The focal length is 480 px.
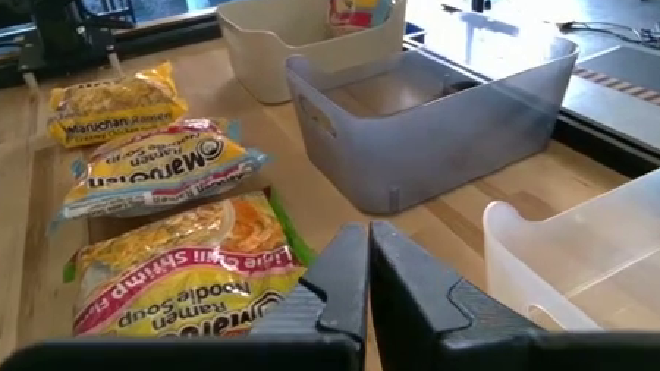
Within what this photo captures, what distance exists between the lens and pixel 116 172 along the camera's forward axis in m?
0.334

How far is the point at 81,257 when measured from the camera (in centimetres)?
28.2

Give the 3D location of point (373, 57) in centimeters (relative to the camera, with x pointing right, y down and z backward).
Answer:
(4.8, -14.2, -52.0)

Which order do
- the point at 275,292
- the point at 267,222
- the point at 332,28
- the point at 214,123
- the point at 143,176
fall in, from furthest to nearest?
the point at 332,28
the point at 214,123
the point at 143,176
the point at 267,222
the point at 275,292

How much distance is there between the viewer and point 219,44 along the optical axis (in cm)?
68.6

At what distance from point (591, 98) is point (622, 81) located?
27.2 cm

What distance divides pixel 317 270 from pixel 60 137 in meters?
0.443

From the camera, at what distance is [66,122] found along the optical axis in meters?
0.436

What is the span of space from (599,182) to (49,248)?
0.399 metres

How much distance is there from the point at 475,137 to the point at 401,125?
70 mm

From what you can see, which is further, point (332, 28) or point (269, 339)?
point (332, 28)

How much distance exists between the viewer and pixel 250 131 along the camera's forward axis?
1.493 ft

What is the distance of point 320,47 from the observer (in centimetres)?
48.0

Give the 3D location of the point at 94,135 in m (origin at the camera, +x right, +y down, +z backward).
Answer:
(-0.226, -0.048, -0.448)

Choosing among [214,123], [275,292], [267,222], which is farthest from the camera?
[214,123]

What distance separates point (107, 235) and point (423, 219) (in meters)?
0.227

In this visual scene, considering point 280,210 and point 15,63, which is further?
point 15,63

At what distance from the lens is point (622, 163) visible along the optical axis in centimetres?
35.2

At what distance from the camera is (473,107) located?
318 millimetres

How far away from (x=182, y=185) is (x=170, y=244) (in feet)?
0.216

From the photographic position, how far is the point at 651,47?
2.655m

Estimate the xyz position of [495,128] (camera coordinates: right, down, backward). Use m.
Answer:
(0.118, -0.041, -0.340)
